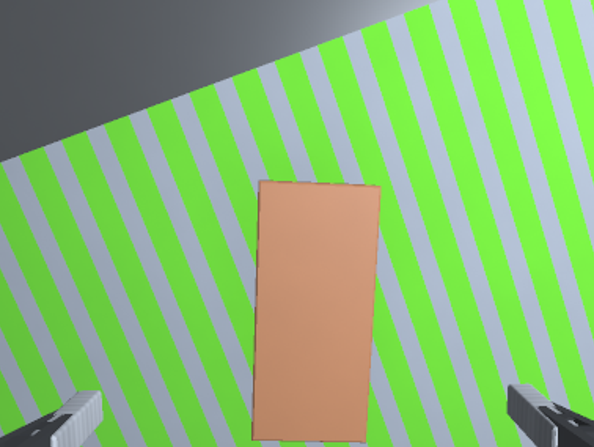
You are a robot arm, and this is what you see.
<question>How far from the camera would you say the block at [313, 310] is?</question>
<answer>About 21.8 cm</answer>
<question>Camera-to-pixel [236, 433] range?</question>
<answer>About 29.1 cm</answer>
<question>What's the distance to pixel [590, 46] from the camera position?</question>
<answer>About 27.2 cm</answer>
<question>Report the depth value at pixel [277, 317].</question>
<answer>About 21.8 cm</answer>
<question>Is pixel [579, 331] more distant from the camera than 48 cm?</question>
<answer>No</answer>
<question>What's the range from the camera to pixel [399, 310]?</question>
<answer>About 28.5 cm</answer>
